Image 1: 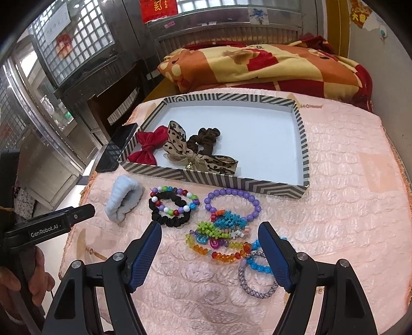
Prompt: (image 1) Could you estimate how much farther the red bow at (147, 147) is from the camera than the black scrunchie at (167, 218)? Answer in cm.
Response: 7.1

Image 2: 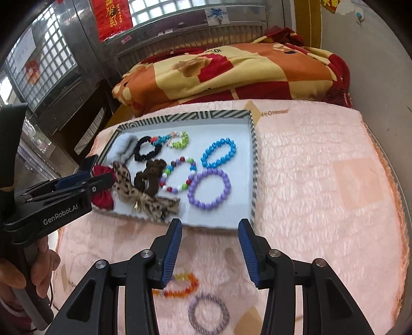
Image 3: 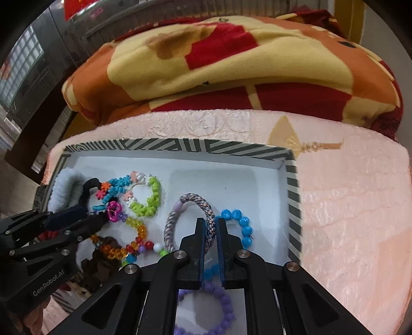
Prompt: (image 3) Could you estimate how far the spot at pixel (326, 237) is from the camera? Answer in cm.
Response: 12.3

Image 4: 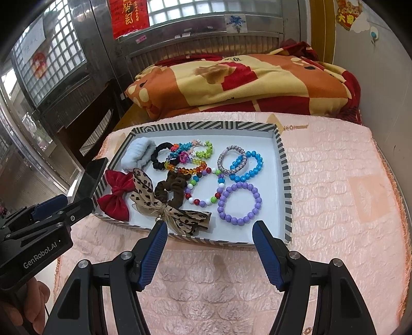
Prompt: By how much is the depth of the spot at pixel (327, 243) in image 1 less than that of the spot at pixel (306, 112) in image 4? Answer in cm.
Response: 14.8

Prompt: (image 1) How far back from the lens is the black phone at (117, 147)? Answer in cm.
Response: 34.1

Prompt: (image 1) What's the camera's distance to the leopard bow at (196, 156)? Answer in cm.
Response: 25.2

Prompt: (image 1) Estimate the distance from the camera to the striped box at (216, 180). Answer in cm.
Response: 22.1

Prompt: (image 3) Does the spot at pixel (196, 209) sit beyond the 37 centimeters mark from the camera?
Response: No.

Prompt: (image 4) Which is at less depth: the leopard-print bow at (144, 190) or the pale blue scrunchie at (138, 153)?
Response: leopard-print bow

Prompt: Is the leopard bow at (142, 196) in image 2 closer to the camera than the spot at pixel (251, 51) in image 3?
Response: No.

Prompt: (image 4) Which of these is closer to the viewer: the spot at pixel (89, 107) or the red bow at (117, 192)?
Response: red bow at (117, 192)

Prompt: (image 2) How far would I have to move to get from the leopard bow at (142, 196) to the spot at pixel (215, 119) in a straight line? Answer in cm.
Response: 20.4

